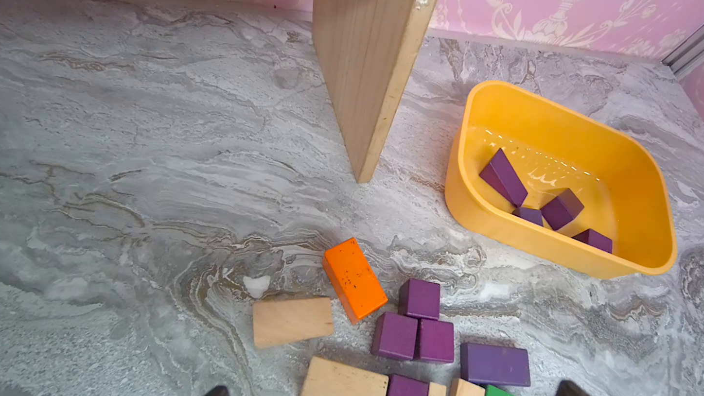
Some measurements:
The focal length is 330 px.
The orange block is roughly 34 millimeters across.
End to end, the orange block spans about 59 millimeters.
